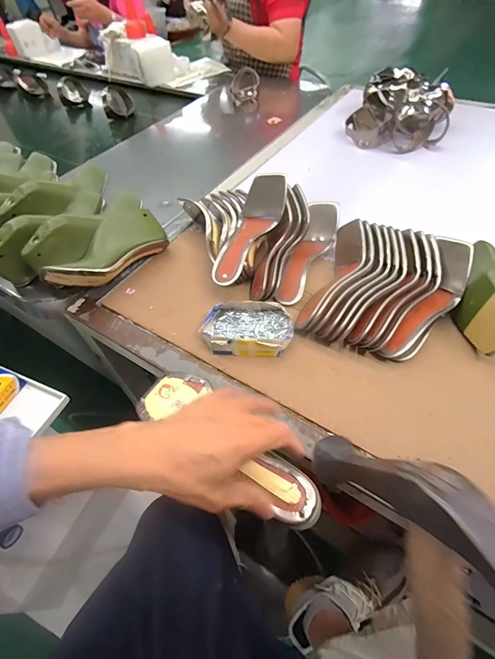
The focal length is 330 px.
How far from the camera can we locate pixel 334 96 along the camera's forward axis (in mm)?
1073

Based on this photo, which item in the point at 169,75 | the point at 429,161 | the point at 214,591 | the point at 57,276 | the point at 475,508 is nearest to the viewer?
the point at 475,508

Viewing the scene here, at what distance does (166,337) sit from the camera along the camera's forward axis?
0.507 m

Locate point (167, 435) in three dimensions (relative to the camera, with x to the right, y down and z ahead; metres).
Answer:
(-0.063, 0.084, 0.259)

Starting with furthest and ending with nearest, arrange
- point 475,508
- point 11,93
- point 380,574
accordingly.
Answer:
point 11,93 > point 380,574 > point 475,508

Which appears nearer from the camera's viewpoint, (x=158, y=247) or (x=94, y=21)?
(x=158, y=247)

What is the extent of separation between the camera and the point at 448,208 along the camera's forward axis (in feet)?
2.390

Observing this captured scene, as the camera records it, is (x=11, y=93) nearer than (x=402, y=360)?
No

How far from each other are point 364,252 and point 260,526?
32.10 inches

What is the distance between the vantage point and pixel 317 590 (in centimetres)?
57.0

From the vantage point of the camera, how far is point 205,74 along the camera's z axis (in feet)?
4.269

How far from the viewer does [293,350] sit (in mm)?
479

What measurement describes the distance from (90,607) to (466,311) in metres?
0.674

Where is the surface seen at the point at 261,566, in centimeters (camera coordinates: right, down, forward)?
(3.8, 66.2, 91.3)

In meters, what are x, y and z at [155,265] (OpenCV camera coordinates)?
(-0.169, -0.118, 0.605)

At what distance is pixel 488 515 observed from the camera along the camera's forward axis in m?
0.115

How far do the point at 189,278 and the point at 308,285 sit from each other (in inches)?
8.14

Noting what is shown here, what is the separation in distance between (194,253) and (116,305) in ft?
0.553

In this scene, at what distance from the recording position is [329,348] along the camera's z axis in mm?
481

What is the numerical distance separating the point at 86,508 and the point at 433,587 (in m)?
0.860

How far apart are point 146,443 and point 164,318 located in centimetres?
30.1

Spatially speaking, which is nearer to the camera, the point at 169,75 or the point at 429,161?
the point at 429,161

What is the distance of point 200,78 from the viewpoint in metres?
1.323
